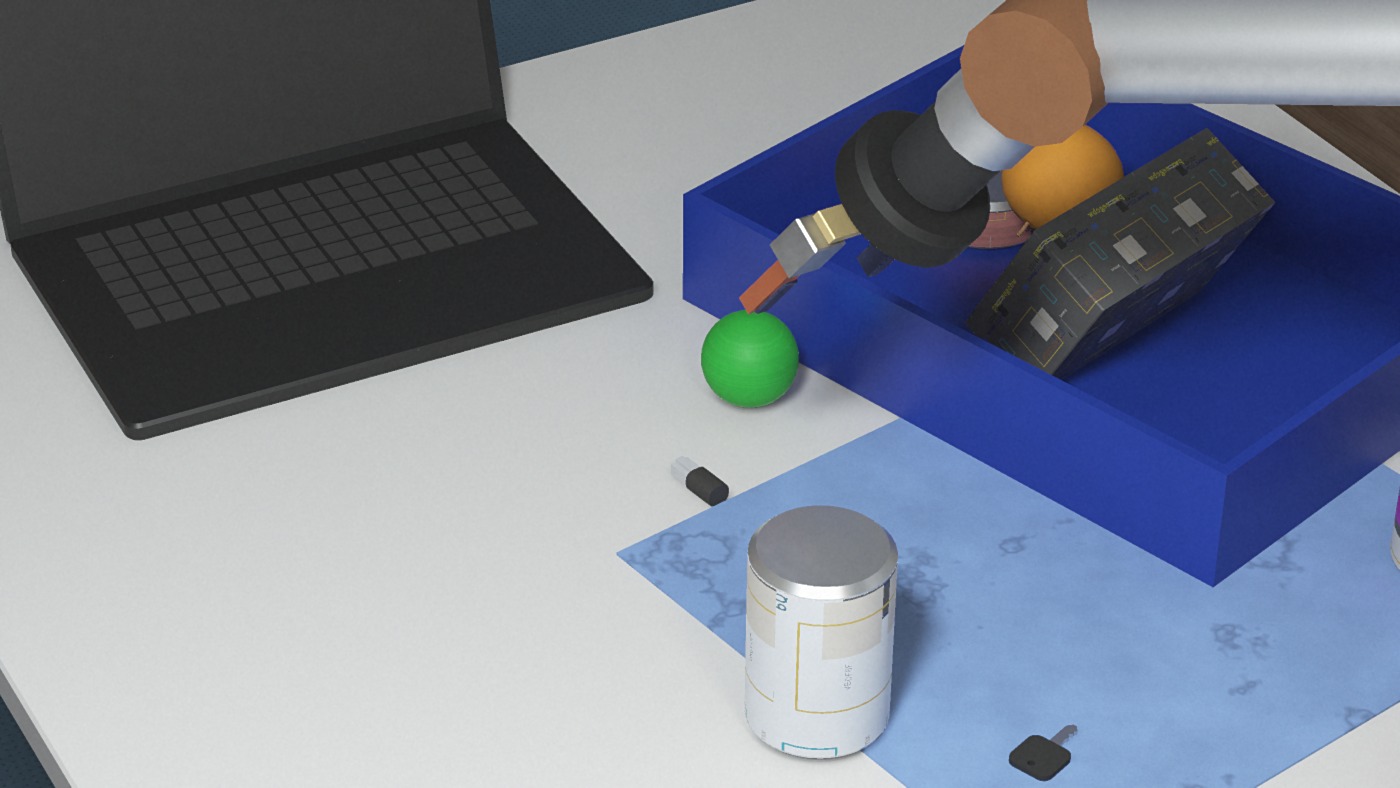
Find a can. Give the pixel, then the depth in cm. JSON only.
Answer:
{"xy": [819, 631], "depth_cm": 158.4}

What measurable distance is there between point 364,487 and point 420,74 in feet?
1.242

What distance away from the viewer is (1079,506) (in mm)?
1801

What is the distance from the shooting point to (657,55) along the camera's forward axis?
223.0 centimetres

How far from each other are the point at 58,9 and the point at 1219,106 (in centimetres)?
76.5

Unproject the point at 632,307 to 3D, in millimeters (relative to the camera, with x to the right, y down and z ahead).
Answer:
(-41, -52, 1974)

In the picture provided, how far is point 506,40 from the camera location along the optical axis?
12.940ft

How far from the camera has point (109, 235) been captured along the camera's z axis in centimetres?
201.3

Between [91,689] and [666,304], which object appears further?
[666,304]

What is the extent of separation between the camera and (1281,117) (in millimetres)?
2167

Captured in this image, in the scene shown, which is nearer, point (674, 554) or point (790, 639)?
point (790, 639)

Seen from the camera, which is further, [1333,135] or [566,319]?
[1333,135]

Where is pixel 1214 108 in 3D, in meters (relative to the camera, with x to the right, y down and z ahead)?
(0.344, -0.191, 2.176)

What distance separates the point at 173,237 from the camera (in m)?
2.013

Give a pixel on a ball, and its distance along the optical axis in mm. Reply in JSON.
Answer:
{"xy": [749, 358], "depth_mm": 1852}

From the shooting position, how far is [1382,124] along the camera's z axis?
90.43 inches

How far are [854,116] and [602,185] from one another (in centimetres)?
17.8

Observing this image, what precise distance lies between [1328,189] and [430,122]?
1.889 feet

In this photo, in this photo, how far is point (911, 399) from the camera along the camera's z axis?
1.865 metres
